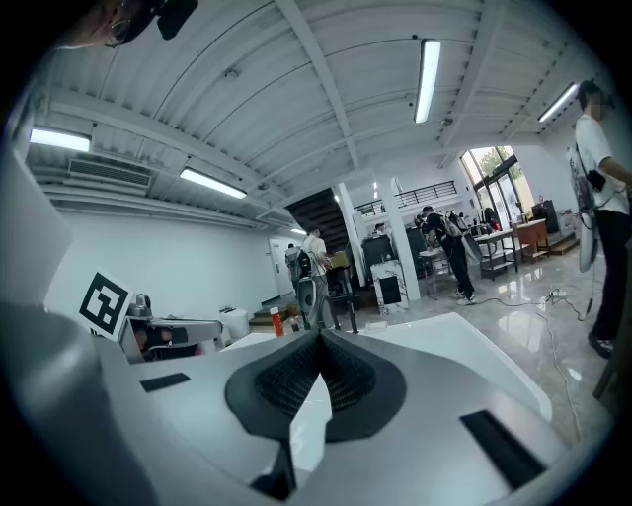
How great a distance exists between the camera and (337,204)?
13.665ft

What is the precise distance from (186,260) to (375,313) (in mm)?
4092

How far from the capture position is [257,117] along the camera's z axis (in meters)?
1.53

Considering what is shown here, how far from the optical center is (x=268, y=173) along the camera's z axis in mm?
2814

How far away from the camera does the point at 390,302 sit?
2.36 metres

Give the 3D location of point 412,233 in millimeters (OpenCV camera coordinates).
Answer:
(2060, -371, 2979)

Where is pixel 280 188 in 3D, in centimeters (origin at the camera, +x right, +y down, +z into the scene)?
(-91.6, -149.8, 338.0)

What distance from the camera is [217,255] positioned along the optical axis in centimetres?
337.2

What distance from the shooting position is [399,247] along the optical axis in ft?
8.91

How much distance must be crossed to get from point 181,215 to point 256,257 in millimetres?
2429

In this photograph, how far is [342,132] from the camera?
7.164 ft

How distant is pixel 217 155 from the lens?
185.1cm

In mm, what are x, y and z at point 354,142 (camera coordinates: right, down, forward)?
(618, -1905, 2270)

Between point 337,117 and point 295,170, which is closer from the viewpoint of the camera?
point 337,117

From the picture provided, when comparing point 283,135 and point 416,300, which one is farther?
point 416,300

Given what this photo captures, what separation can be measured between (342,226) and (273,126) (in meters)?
3.47

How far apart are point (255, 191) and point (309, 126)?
1.95 m

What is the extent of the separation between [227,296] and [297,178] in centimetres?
338.4

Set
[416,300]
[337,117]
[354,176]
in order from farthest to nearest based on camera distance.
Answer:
[354,176] > [416,300] > [337,117]

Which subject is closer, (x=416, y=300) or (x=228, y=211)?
(x=416, y=300)

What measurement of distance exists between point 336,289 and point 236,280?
2653 millimetres

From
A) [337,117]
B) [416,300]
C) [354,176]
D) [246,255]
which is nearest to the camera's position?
[337,117]

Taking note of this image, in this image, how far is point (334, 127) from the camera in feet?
6.71
